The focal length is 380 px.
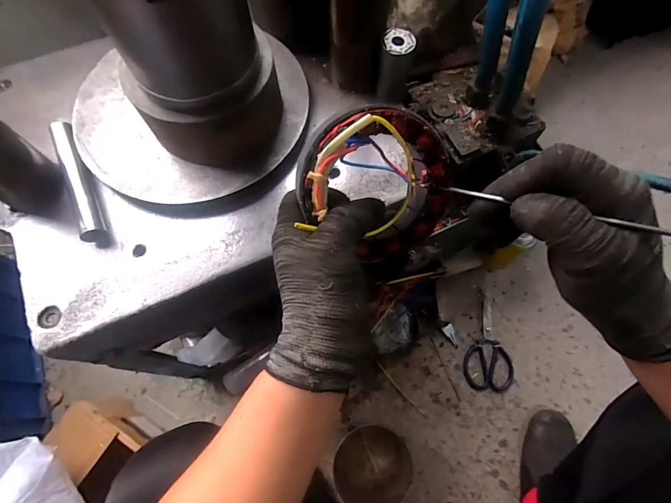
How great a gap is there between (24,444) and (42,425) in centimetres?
21.1

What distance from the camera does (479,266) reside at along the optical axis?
2.699 feet

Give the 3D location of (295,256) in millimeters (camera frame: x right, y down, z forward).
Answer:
(-26, 4, 257)

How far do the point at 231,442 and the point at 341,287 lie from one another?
121mm

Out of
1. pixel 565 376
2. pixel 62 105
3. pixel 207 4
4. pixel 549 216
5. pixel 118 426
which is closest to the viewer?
pixel 549 216

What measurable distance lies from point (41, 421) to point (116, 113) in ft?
2.070

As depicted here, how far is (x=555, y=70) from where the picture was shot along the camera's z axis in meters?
1.063

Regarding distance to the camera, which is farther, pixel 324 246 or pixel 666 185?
pixel 666 185

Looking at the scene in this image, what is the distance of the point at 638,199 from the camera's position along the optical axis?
20.8cm

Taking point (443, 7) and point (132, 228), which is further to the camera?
point (443, 7)

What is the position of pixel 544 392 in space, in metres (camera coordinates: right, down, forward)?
(0.433, 0.291, 0.765)

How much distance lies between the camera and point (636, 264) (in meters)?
0.208

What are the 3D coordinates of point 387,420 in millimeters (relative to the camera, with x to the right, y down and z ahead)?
(104, 337, 750)

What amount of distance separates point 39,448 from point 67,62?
53.2 centimetres

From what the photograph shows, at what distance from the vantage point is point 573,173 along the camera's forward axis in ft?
0.720

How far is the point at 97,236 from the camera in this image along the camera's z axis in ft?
1.321

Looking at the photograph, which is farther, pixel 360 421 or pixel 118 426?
pixel 360 421

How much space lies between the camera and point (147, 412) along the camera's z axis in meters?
0.747

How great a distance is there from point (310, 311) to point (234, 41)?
0.255m

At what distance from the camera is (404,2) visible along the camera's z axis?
56.9 centimetres

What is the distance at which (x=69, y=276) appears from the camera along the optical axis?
39.7cm

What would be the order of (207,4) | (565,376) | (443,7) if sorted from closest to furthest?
(207,4), (443,7), (565,376)

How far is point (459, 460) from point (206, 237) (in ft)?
2.083
